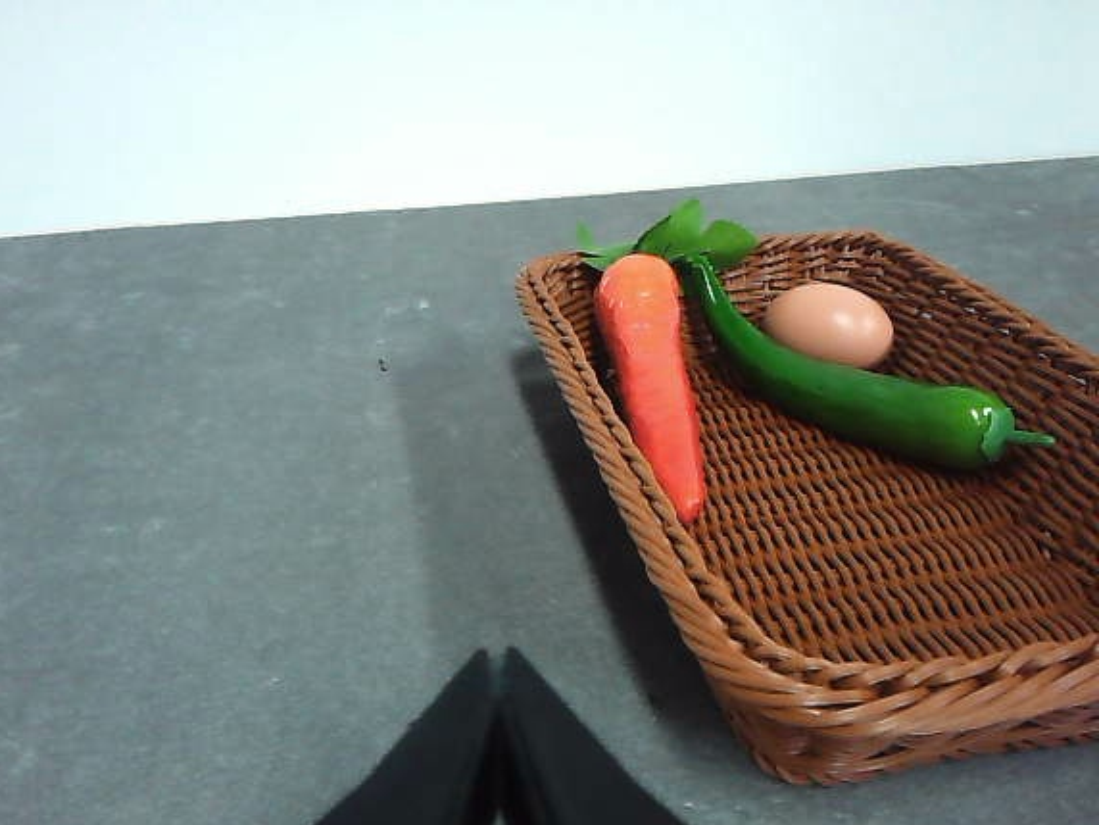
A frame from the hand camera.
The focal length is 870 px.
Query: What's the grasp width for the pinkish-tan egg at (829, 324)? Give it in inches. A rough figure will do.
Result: 2 inches
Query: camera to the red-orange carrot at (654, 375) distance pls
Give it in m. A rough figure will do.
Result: 0.36 metres
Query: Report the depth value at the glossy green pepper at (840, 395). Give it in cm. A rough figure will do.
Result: 37 centimetres
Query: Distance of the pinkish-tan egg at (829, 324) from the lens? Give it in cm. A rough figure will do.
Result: 40 centimetres
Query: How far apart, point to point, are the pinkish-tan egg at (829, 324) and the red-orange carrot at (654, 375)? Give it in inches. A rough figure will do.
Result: 4 inches
